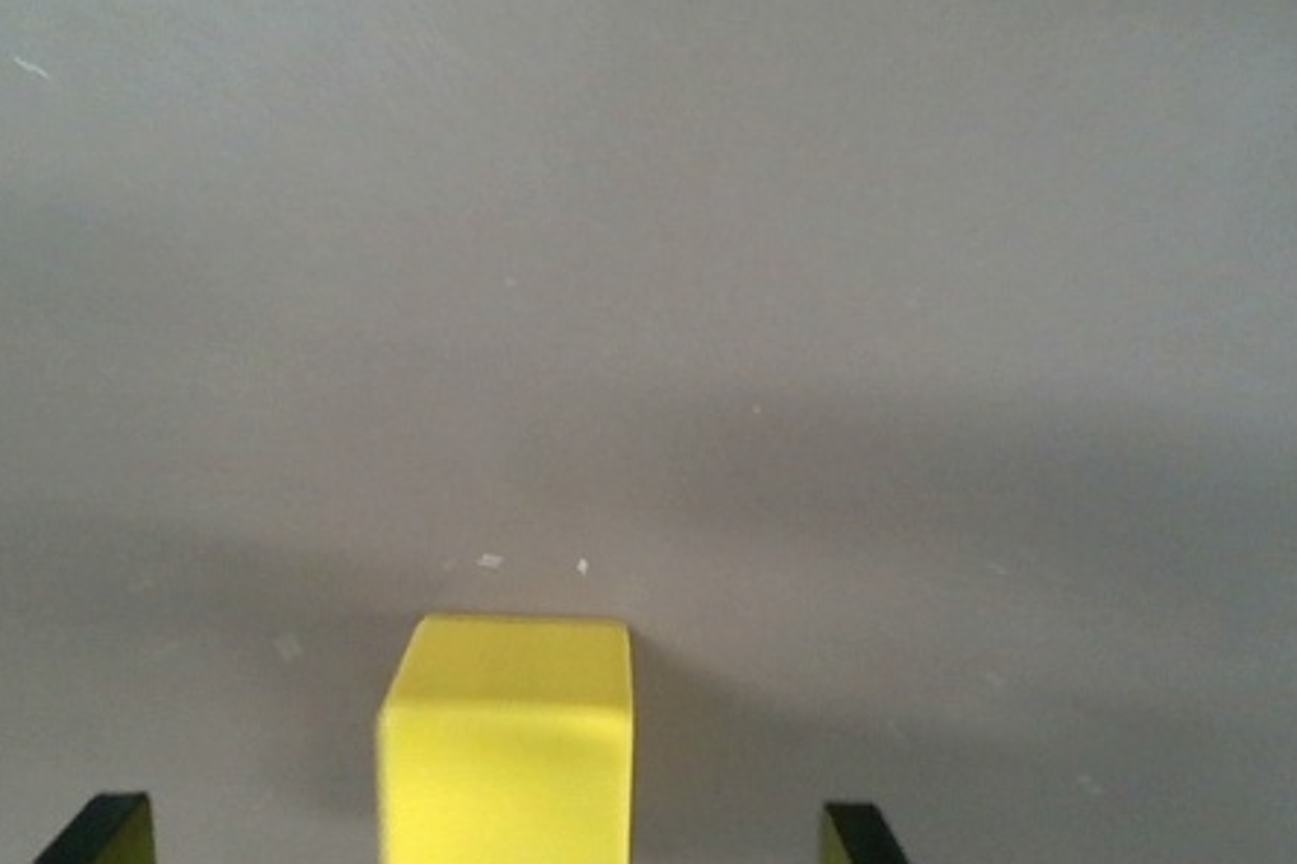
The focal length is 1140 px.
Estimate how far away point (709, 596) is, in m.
0.266
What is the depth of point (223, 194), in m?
0.254
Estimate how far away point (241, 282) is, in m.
0.257
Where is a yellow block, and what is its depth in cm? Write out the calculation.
Location: (505, 777)
Edges: (379, 779), (633, 779)
Span in pixels = 633 - 379 = 254 px
Real span ≈ 5.1 cm
Distance = focal length · real span / span in pixels = 1140 · 5.1 / 254 = 22.9 cm
